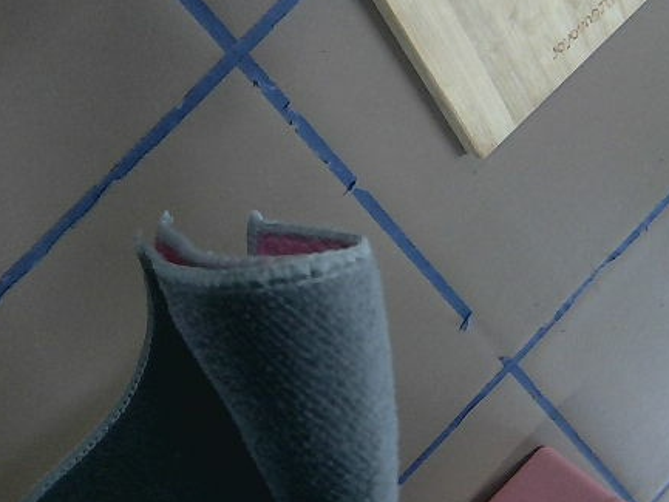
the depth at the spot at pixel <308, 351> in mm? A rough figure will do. 127
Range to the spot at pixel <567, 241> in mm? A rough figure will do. 620
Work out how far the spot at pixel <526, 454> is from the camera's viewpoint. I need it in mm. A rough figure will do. 726
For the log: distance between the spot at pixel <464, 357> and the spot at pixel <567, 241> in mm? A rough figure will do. 132
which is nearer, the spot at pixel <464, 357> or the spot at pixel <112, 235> spot at pixel <112, 235>
